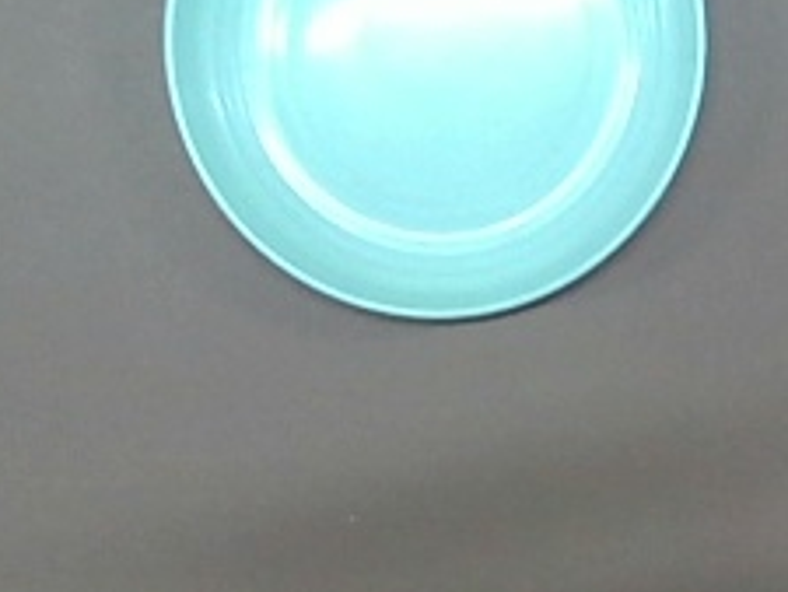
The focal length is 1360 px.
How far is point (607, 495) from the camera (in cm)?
55.2
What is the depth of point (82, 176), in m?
0.527
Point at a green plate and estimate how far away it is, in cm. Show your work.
Location: (436, 40)
Endpoints: (162, 40), (705, 40)
Apparent size = 705 - 162 = 543 px
Actual size ≈ 19.8 cm
Depth = focal length × actual size / apparent size = 1360 × 19.8 / 543 = 49.6 cm
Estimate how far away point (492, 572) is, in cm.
55.8
